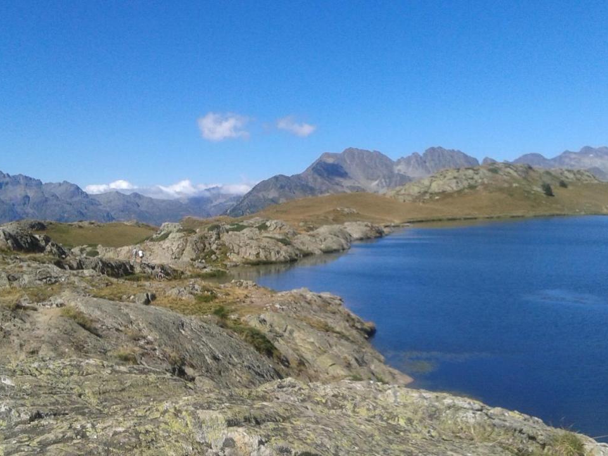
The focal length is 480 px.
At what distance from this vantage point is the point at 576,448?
1024 cm

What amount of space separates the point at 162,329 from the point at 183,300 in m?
18.3

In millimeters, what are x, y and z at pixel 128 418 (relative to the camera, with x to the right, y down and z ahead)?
(-2434, 2655, 6841)

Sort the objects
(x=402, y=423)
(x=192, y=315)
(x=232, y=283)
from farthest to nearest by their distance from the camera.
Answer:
(x=232, y=283), (x=192, y=315), (x=402, y=423)

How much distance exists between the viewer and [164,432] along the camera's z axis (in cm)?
651

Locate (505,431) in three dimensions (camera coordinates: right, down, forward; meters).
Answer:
(4.47, 4.51, 10.58)

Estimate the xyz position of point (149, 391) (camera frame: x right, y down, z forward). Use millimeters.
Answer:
(-2754, 2924, 8778)

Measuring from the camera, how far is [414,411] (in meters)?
10.8

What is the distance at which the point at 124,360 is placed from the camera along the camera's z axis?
49.6ft

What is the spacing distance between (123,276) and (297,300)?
20.9 metres

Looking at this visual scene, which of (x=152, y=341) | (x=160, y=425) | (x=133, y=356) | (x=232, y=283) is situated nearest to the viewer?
(x=160, y=425)

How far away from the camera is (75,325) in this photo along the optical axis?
56.1 ft

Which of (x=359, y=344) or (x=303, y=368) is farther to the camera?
(x=359, y=344)

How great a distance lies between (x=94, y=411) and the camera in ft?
23.4

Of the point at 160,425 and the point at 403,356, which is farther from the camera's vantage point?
the point at 403,356

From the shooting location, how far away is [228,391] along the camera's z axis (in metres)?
9.58

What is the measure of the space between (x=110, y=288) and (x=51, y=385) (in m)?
32.5

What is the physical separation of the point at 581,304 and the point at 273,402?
193 ft

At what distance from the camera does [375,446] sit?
7495 millimetres

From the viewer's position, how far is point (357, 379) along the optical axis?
3050 cm

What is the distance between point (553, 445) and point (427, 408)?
271 centimetres

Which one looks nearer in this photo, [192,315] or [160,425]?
[160,425]

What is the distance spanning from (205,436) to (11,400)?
2809 millimetres
